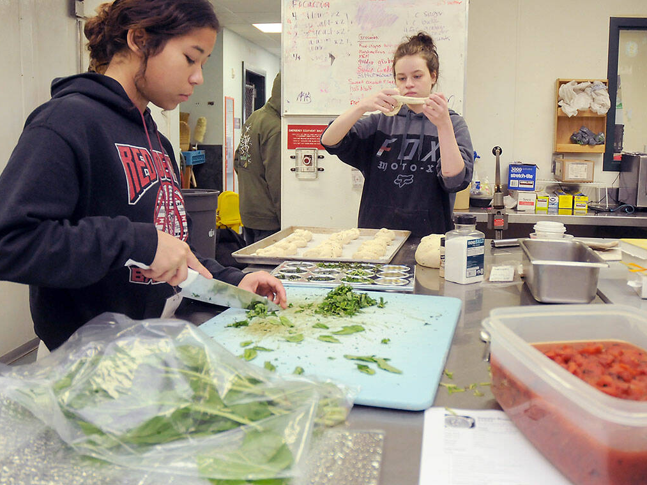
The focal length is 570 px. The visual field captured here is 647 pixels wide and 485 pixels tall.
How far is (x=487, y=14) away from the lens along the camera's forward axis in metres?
4.63

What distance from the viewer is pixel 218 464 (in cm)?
73

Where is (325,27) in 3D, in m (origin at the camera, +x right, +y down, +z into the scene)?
(0.01, -1.55, 4.11)

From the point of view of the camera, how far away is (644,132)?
4.65 m

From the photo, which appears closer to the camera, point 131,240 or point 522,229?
point 131,240

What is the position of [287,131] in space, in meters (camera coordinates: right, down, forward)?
(-0.27, -0.84, 4.30)

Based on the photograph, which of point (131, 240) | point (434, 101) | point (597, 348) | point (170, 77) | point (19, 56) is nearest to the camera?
point (597, 348)

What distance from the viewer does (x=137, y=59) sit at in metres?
1.49

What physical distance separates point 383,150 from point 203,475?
233cm

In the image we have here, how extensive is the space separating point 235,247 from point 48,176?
12.6 ft

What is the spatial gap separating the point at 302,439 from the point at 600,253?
5.56ft

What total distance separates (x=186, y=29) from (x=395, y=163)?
1.58 metres

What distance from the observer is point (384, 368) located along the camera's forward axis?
3.72ft

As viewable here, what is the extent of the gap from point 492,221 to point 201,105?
18.2ft

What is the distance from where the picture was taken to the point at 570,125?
4.59 meters

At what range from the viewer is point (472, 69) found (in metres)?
4.71

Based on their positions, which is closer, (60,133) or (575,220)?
(60,133)

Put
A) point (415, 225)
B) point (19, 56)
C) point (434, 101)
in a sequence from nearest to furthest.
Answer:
point (434, 101) < point (415, 225) < point (19, 56)

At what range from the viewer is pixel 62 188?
4.01 ft

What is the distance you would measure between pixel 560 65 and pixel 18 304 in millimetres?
4528

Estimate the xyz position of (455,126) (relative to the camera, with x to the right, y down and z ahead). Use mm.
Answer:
(639, -566, 2764)

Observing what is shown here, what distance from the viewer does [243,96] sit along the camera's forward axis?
9.48 meters

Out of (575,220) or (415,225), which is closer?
(415,225)
